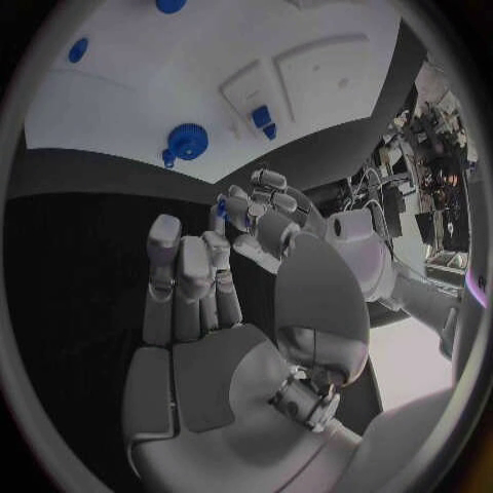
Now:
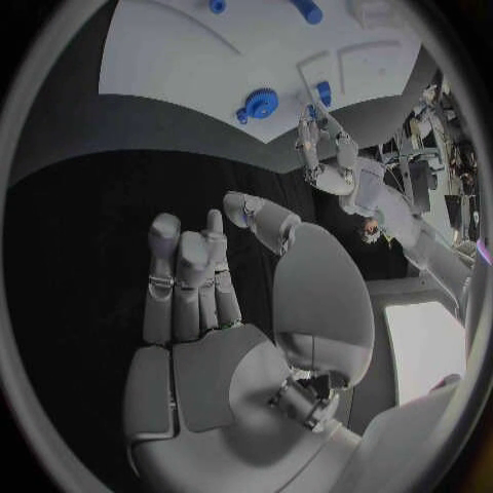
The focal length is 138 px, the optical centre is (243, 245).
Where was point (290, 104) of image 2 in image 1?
[225, 141]
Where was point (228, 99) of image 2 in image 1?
[146, 141]
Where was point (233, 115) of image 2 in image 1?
[160, 157]
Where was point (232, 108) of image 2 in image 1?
[158, 150]
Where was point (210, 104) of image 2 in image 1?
[127, 148]
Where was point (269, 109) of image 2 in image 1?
[195, 149]
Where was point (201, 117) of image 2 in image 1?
[126, 161]
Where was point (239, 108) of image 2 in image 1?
[164, 149]
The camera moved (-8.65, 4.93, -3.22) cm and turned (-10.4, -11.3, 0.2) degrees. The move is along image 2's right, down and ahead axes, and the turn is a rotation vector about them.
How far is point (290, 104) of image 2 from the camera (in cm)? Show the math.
In image 1: (225, 141)
Lens distortion: too large to triangulate
Estimated depth ~ 21.4 cm
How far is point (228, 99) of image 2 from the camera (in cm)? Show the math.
In image 1: (146, 141)
Lens distortion: too large to triangulate
Estimated depth ~ 18.3 cm
